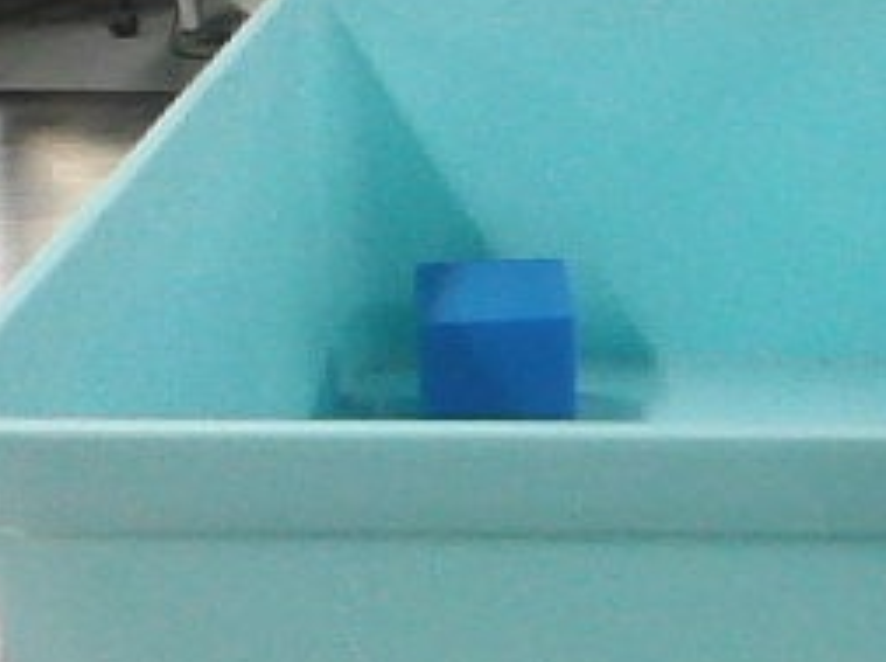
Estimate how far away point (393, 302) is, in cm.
43.4
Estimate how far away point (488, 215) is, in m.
0.428
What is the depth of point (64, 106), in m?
0.659
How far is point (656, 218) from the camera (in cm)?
42.6
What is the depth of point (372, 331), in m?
0.434
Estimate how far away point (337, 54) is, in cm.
41.2
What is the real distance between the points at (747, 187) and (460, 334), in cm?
8.8
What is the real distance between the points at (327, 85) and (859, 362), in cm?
14.8
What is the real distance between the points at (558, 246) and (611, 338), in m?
0.027
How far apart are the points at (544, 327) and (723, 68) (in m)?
0.082
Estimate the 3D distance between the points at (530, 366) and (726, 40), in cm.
9.4
